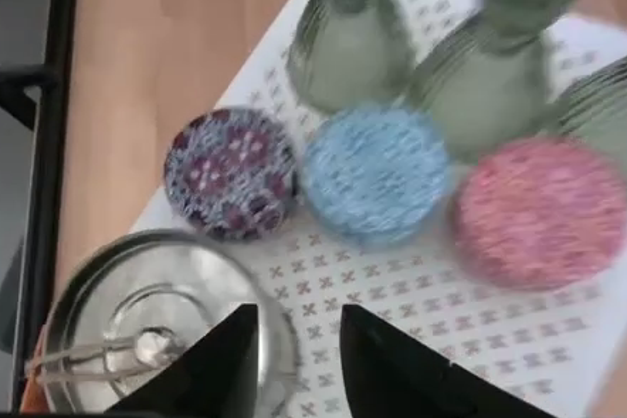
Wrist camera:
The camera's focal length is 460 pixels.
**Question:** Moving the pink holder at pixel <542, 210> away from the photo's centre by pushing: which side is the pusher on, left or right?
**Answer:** left

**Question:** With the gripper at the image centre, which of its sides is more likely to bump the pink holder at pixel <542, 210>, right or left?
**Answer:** right

